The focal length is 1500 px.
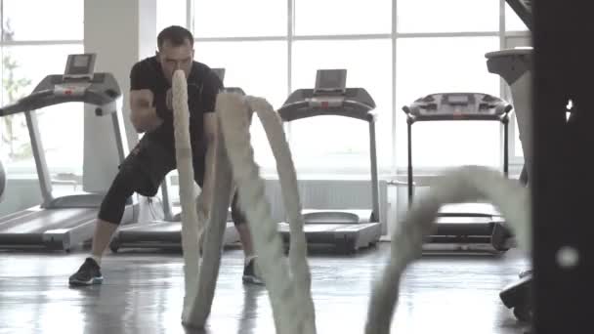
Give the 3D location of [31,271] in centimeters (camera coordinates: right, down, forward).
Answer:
(-152, 60, 861)

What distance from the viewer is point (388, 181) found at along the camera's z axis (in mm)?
14023

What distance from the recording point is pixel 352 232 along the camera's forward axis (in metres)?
11.0

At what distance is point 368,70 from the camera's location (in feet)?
55.0

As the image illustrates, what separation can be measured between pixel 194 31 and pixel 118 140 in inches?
203

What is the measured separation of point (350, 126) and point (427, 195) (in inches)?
616

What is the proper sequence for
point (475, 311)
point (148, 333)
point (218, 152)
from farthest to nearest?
point (475, 311) → point (148, 333) → point (218, 152)

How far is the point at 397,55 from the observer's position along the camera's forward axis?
54.4 ft

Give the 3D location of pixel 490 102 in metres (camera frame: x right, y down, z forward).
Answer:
(1.47, -0.49, 11.40)

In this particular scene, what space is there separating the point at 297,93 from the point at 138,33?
2413mm

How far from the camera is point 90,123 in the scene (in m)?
13.9

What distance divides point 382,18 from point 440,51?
805 millimetres

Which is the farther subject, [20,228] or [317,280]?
[20,228]

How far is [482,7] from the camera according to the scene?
1659 centimetres

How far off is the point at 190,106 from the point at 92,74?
18.3 feet

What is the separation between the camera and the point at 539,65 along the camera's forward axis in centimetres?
64

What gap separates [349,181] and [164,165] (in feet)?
27.6

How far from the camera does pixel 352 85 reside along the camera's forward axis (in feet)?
55.1

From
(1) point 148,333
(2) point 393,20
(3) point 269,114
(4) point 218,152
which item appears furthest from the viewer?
(2) point 393,20

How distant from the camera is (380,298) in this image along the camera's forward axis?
1.58m

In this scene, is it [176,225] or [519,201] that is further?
[176,225]

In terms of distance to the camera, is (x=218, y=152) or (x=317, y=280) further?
(x=317, y=280)

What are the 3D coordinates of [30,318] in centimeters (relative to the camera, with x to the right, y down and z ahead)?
(-95, 54, 537)
